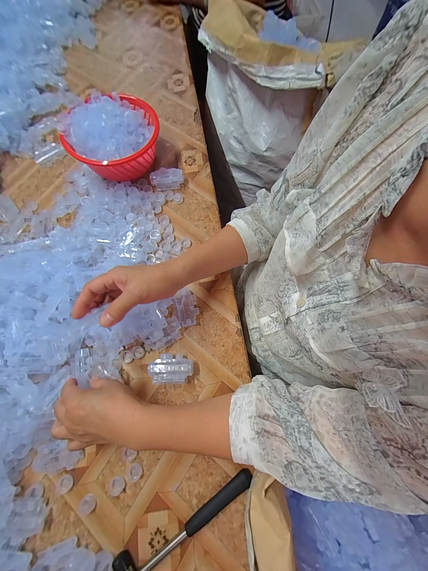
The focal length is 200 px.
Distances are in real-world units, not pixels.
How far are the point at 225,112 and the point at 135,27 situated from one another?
338 mm

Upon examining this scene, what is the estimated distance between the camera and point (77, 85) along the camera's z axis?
0.552m

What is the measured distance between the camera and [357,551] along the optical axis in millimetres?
328

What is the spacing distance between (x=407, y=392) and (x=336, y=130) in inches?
9.14

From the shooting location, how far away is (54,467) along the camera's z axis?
11.85 inches

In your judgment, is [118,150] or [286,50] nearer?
[118,150]

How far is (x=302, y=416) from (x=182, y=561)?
28.1cm

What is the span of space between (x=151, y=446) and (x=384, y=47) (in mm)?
434

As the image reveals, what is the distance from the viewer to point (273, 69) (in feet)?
1.385

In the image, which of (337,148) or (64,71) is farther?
(64,71)

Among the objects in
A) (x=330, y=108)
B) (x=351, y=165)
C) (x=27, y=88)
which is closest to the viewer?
(x=351, y=165)

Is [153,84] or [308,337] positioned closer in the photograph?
[308,337]

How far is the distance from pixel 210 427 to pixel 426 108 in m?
0.341

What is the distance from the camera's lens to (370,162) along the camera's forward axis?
0.166 metres

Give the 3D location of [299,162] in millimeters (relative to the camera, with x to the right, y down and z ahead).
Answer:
(100, -144, 234)

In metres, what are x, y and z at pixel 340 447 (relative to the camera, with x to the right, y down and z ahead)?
(0.116, 0.148, 0.183)

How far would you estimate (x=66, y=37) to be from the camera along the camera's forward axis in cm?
57.4

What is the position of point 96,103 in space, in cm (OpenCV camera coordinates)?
(-22.6, -35.2, 38.7)

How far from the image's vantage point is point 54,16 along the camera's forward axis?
1.847 feet

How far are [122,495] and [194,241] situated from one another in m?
0.425

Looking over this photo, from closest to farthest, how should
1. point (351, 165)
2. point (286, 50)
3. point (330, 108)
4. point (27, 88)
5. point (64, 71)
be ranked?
1. point (351, 165)
2. point (330, 108)
3. point (286, 50)
4. point (27, 88)
5. point (64, 71)

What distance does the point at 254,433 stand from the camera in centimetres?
22.0

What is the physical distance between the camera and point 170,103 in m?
0.504
